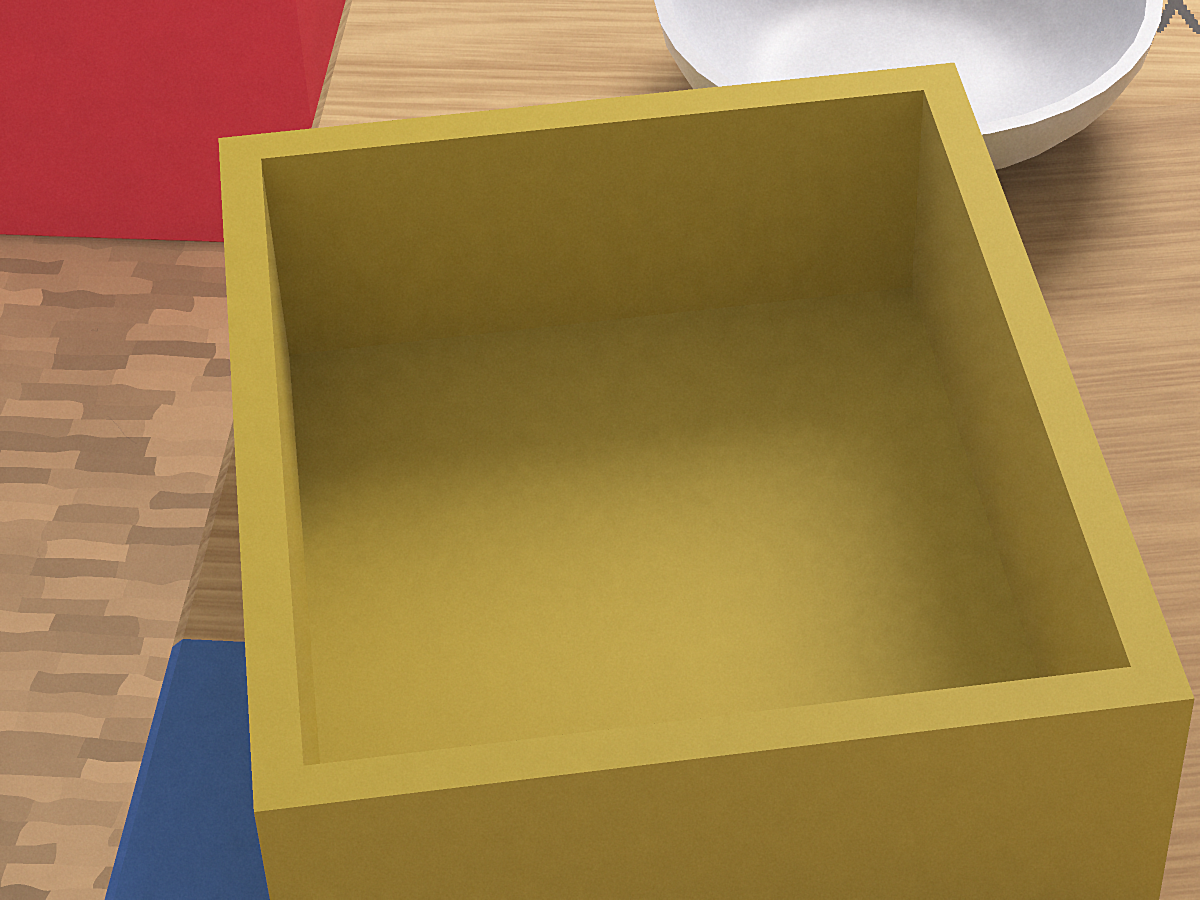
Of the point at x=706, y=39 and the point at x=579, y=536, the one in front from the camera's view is the point at x=579, y=536.
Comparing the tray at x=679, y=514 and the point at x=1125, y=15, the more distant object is the point at x=1125, y=15.
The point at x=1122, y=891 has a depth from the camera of 40.0 cm.
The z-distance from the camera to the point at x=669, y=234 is 48.5 cm.
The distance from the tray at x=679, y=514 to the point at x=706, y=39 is 12.1 cm.
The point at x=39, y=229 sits 183.6 cm from the camera.
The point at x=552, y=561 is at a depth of 45.4 cm.
